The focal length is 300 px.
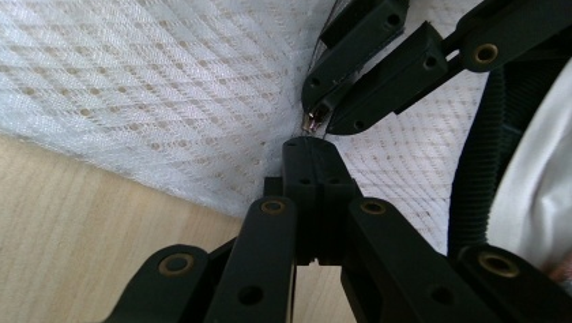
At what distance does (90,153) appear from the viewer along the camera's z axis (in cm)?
8.8

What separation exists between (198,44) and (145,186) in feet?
0.165

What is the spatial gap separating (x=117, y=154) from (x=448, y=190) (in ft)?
0.477

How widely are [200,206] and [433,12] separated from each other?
14.0cm

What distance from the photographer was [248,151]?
109 mm

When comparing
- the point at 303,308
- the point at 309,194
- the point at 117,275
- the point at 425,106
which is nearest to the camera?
the point at 309,194

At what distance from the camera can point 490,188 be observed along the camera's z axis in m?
0.159

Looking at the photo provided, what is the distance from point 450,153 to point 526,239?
8.2cm

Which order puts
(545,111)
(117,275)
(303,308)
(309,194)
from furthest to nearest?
1. (545,111)
2. (303,308)
3. (117,275)
4. (309,194)

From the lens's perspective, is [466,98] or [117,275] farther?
[466,98]

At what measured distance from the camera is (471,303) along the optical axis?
0.137 ft

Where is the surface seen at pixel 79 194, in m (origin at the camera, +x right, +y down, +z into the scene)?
(-0.061, 0.010, 0.087)

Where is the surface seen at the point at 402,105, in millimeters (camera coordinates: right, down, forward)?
(41, -20, 104)

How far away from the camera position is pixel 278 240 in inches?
2.22

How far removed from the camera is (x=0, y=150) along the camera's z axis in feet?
0.262

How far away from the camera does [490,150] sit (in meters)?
0.155

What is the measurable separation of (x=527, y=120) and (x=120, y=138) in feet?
0.704

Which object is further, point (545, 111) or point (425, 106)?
point (545, 111)

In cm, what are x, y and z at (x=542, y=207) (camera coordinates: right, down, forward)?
(15.0, 2.7, 17.1)

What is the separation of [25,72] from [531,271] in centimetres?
12.7

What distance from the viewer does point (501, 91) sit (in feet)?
0.512

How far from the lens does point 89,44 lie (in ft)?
0.290
